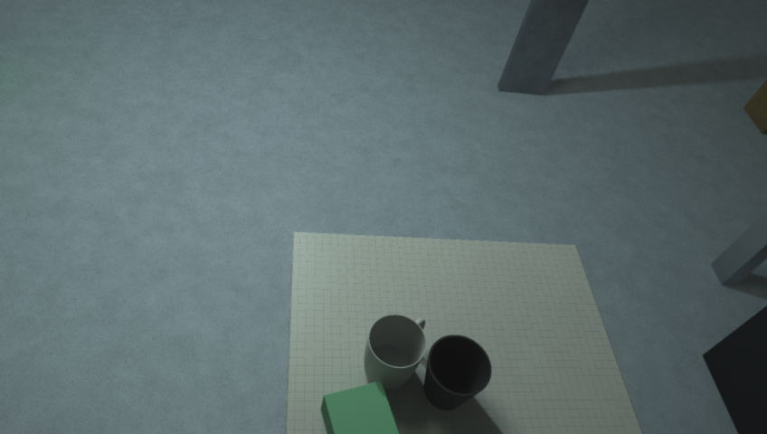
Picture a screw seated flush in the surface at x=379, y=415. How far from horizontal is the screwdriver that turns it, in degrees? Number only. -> 90
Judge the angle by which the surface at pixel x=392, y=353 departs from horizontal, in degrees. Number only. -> 0
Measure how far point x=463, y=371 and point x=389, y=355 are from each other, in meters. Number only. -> 0.108
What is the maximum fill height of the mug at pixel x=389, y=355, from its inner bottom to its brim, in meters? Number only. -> 0.077
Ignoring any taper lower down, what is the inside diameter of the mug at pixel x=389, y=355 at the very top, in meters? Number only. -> 0.076
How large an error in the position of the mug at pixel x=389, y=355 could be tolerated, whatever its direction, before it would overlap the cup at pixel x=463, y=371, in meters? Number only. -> 0.005
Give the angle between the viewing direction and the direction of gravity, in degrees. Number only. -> 41
